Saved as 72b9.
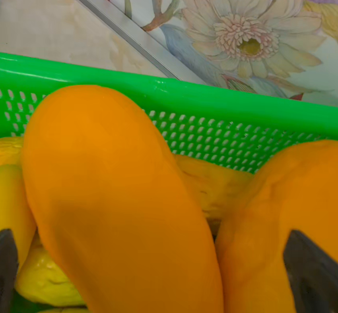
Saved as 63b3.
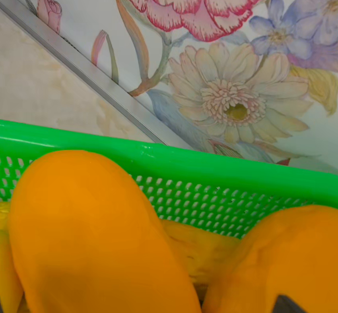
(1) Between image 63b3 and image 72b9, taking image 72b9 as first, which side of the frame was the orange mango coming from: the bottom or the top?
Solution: the top
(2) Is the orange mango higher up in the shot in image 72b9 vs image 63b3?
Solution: yes
